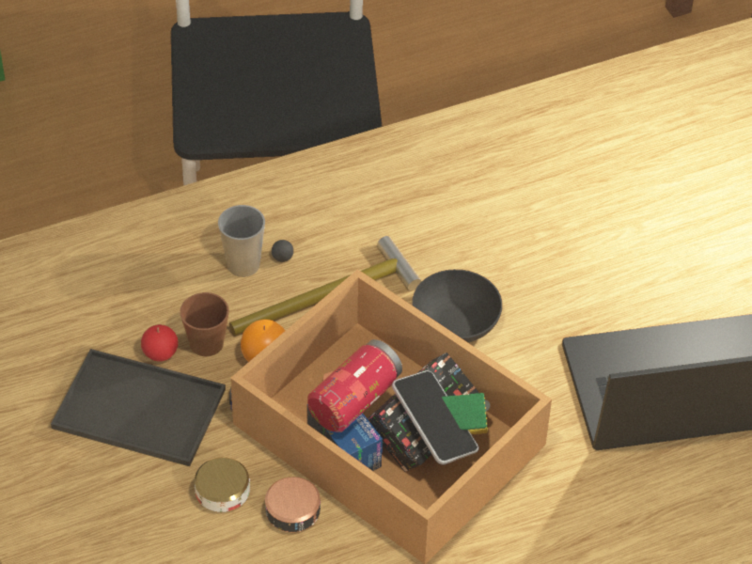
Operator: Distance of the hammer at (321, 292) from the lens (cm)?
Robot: 342cm
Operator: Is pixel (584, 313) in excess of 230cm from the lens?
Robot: yes
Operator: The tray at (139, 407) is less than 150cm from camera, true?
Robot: no
